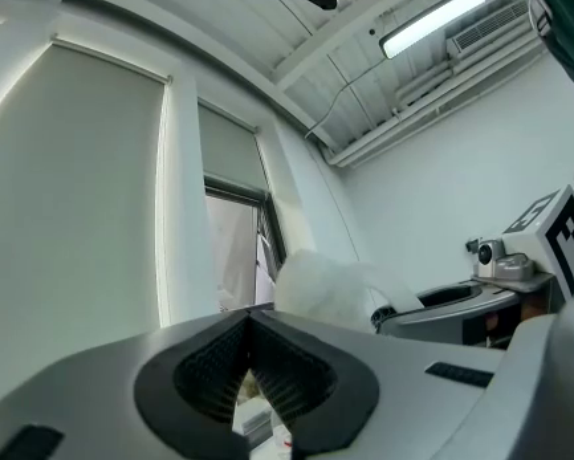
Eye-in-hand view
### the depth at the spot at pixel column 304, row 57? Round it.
The range from the camera to the spot at pixel column 304, row 57 is 1.2 metres.

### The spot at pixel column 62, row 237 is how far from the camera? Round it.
The range from the camera to the spot at pixel column 62, row 237 is 0.4 metres.

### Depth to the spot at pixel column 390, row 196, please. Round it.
In camera coordinates, the spot at pixel column 390, row 196 has a depth of 2.3 metres.

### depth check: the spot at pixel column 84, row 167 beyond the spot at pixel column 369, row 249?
No.

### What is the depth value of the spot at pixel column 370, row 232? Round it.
The camera sees the spot at pixel column 370, row 232 at a depth of 2.4 metres.

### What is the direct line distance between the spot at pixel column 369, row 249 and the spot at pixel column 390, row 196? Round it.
distance from the spot at pixel column 369, row 249 to the spot at pixel column 390, row 196 is roughly 0.7 metres

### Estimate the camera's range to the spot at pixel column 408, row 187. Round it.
Along the camera's viewing axis, the spot at pixel column 408, row 187 is 2.2 metres out.

